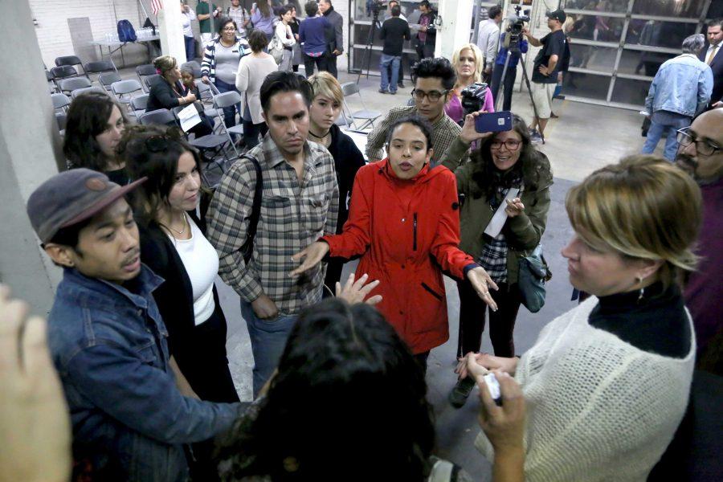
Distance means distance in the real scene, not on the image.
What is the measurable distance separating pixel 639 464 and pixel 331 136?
2354mm

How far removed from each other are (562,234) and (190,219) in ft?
12.6

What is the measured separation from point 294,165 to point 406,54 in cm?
1047

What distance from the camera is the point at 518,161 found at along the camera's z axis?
242 cm

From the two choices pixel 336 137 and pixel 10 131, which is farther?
pixel 336 137

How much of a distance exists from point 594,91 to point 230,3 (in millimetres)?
10456

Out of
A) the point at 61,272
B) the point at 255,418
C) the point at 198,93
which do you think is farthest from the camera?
the point at 198,93

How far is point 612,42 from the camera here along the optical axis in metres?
9.56

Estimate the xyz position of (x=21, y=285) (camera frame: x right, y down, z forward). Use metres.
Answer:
(-1.91, 0.25, 2.63)

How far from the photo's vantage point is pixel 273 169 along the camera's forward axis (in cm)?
201

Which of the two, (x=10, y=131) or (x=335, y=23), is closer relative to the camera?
(x=10, y=131)

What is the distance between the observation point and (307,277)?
2188 mm

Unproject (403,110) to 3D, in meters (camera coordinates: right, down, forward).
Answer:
(0.29, -0.89, 3.17)

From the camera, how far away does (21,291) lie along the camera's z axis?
2.64 meters

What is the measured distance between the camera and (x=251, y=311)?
2193 mm

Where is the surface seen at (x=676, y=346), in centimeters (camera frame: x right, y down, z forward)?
(70, 23, 103)

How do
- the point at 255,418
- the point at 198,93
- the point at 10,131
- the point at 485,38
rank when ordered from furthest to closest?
1. the point at 485,38
2. the point at 198,93
3. the point at 10,131
4. the point at 255,418

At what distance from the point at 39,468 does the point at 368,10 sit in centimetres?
1245

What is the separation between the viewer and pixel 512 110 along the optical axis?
9.01 m

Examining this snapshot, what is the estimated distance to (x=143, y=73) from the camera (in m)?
8.28

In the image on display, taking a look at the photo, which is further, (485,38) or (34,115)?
(485,38)

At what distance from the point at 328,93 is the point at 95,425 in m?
2.35

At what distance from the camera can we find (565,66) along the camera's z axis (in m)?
7.62
